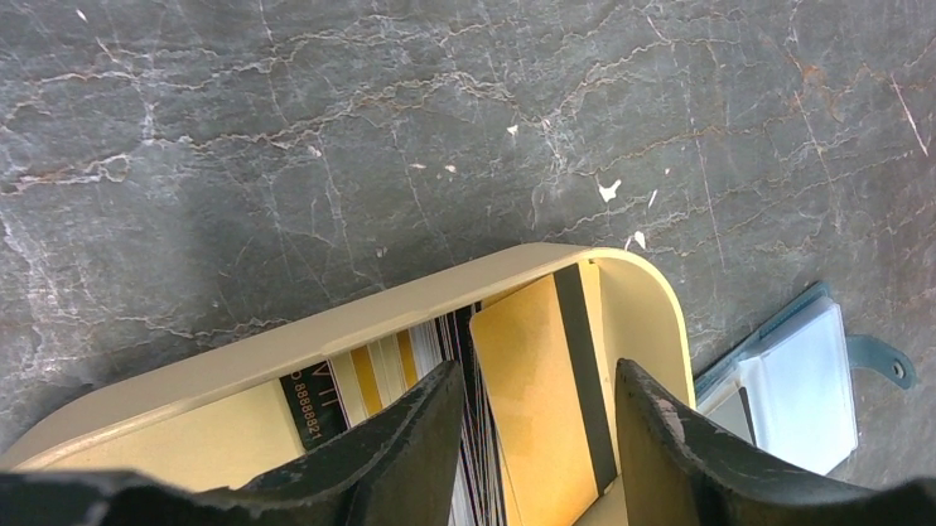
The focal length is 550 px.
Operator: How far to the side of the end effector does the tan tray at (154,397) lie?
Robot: To line the gripper up with the tan tray at (154,397), it needs to move 7.8 centimetres left.
